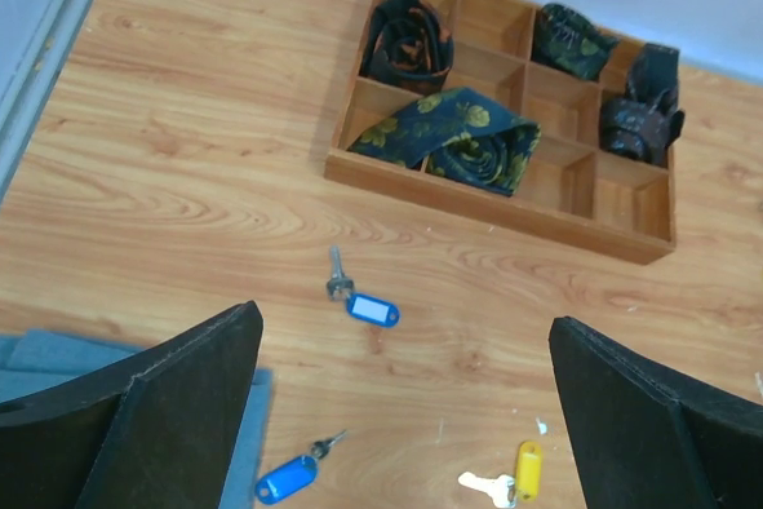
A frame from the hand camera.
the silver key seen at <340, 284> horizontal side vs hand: Left.
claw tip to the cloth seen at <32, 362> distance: 34.3 cm.
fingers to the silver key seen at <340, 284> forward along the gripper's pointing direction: 18.9 cm.
